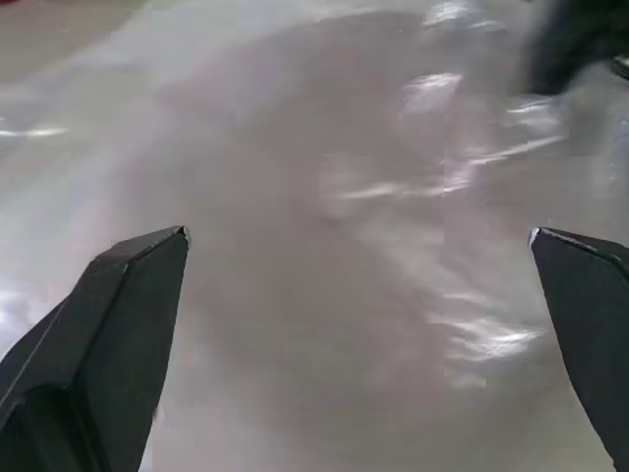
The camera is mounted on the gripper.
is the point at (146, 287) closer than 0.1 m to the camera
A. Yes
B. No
A
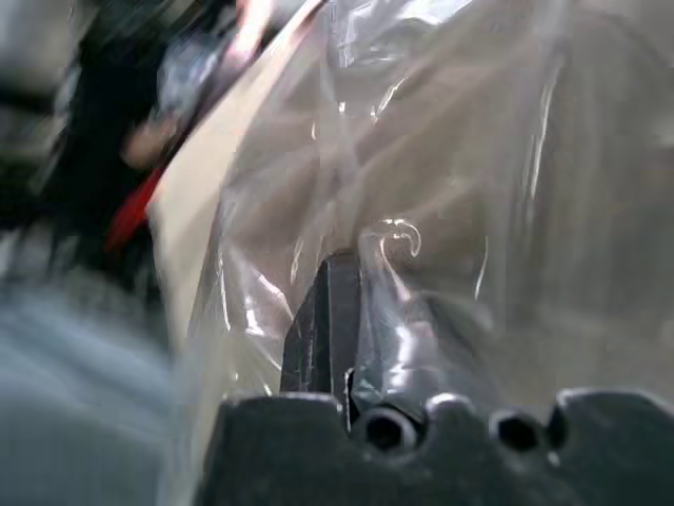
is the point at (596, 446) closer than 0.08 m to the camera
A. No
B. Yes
B
